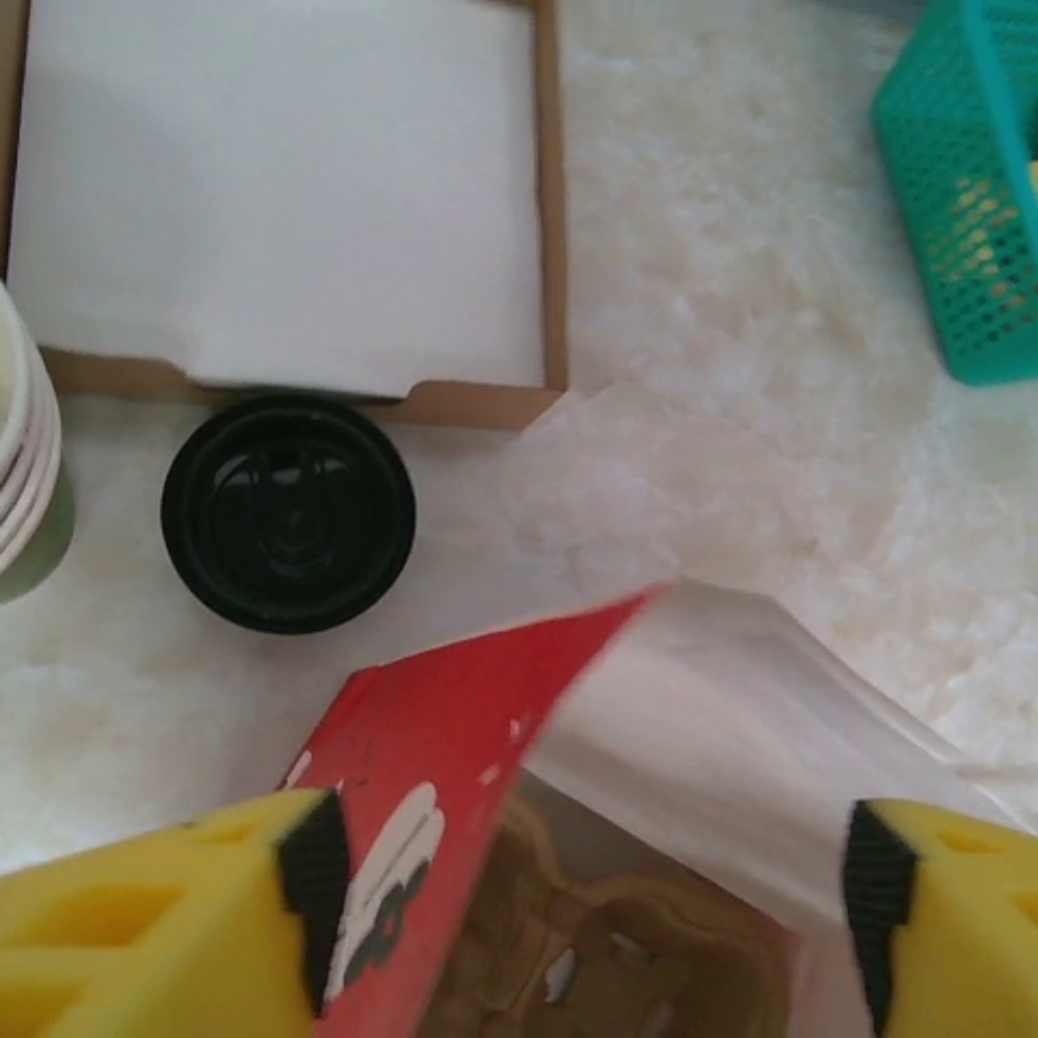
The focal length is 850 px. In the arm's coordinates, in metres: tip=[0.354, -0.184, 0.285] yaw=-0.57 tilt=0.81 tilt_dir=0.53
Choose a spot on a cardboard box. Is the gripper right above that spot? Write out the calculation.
Cardboard box: at (137, 379)
Spot straight below the gripper: (312, 766)
Error right in the picture ≈ -0.073 m
Error up in the picture ≈ 0.136 m
Picture right, in the arm's axes = (cos(yaw), sin(yaw)) = (cos(-0.57), sin(-0.57)) = (0.842, -0.540)
Picture up, in the arm's axes = (-sin(yaw), cos(yaw)) = (0.540, 0.842)
Move = error right * picture right + error up * picture up = -0.073 * (0.842, -0.540) + 0.136 * (0.540, 0.842) = (0.012, 0.154) m
Target = tip + move = (0.354, -0.184) + (0.012, 0.154) = (0.366, -0.030) m
Length of the move = sqrt(0.012^2 + 0.154^2) = 0.154 m
Lined up (within 0.02 m)? 0.154 >= 0.02, so no
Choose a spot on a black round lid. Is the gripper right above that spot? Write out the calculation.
Black round lid: at (286, 496)
Spot straight below the gripper: (312, 766)
Error right in the picture ≈ -0.017 m
Error up in the picture ≈ 0.101 m
Picture right, in the arm's axes = (cos(yaw), sin(yaw)) = (cos(-0.57), sin(-0.57)) = (0.842, -0.540)
Picture up, in the arm's axes = (-sin(yaw), cos(yaw)) = (0.540, 0.842)
Move = error right * picture right + error up * picture up = -0.017 * (0.842, -0.540) + 0.101 * (0.540, 0.842) = (0.040, 0.094) m
Target = tip + move = (0.354, -0.184) + (0.040, 0.094) = (0.394, -0.090) m
Length of the move = sqrt(0.040^2 + 0.094^2) = 0.102 m
Lined up (within 0.02 m)? 0.102 >= 0.02, so no
